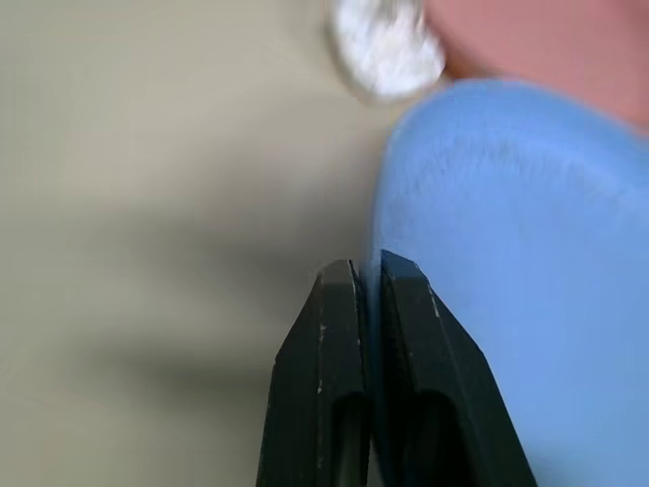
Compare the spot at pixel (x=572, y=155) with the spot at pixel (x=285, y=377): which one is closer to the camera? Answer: The spot at pixel (x=285, y=377)
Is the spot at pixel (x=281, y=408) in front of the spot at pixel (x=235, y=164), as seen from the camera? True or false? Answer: True
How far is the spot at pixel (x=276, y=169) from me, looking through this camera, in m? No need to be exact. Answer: Roughly 0.16 meters
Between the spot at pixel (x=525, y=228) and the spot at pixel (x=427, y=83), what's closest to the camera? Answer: The spot at pixel (x=525, y=228)
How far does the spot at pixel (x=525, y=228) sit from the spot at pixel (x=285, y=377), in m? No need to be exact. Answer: Roughly 0.12 meters
